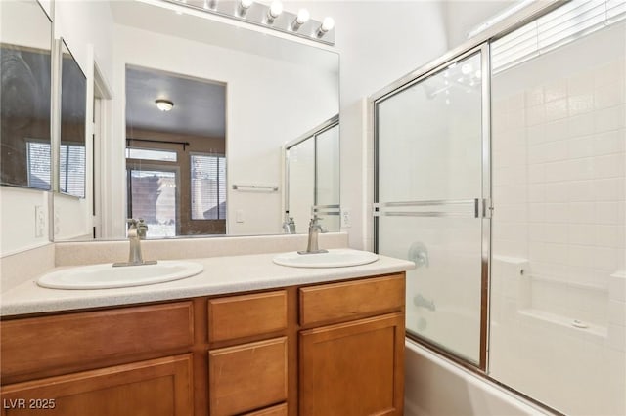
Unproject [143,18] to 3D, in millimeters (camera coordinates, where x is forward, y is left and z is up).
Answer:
(1497, 841, 943)

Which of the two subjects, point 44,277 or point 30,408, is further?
point 44,277

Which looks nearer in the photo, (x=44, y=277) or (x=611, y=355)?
(x=44, y=277)

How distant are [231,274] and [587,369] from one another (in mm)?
2087

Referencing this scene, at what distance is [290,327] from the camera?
3.69 ft

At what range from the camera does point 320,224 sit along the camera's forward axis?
1.95 metres

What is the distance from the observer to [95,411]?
84 cm

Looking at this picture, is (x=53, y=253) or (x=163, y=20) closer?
(x=53, y=253)

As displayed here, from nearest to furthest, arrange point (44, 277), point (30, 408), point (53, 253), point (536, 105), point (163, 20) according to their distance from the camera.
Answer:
1. point (30, 408)
2. point (44, 277)
3. point (53, 253)
4. point (163, 20)
5. point (536, 105)

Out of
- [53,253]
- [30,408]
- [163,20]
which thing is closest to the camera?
[30,408]

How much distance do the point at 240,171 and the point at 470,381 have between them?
1.51m

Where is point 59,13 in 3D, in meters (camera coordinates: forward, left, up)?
(1.25, 1.05, 0.80)

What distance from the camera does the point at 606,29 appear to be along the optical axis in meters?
1.80

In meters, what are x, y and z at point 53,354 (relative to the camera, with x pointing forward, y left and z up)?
(0.80, 0.69, -0.39)

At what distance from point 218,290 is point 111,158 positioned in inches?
37.3

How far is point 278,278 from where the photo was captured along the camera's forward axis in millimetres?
1078

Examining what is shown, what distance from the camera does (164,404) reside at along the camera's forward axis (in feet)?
3.03

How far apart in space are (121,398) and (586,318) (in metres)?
2.46

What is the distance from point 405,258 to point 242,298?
1.22 m

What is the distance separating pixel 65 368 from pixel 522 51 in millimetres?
3031

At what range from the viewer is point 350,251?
5.72 ft

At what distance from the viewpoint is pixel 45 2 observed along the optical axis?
1.16m

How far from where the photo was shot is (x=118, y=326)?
0.86m
